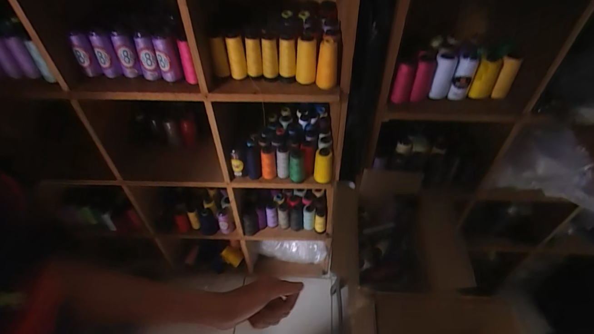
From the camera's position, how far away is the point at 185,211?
3.760ft

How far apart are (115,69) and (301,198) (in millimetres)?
723

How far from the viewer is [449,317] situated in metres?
0.799

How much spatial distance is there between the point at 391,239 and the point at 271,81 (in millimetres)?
555

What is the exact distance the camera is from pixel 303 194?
119.4cm

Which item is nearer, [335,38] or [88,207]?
[335,38]

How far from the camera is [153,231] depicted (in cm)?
122.8

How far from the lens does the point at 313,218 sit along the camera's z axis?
3.776 feet

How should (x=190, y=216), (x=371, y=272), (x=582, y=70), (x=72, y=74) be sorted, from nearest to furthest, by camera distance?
1. (x=582, y=70)
2. (x=72, y=74)
3. (x=371, y=272)
4. (x=190, y=216)

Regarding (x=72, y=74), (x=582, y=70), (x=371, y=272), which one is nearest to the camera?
(x=582, y=70)

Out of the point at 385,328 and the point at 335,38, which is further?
the point at 385,328

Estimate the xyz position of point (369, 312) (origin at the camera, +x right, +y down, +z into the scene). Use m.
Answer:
(0.145, 0.289, 0.620)

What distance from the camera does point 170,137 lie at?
1.016 m

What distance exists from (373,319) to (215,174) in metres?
0.606

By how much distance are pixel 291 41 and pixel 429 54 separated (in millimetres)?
328

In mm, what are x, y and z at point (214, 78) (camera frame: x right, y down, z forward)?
(-208, -223, 783)

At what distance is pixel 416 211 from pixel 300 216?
425 mm

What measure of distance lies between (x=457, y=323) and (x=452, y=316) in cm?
1.8

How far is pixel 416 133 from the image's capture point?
0.962 meters

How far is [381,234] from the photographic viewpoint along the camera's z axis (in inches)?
35.99

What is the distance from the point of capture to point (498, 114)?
30.16 inches

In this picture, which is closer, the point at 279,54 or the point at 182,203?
the point at 279,54

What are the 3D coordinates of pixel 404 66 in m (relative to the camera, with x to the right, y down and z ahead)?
(0.240, -0.225, 0.696)
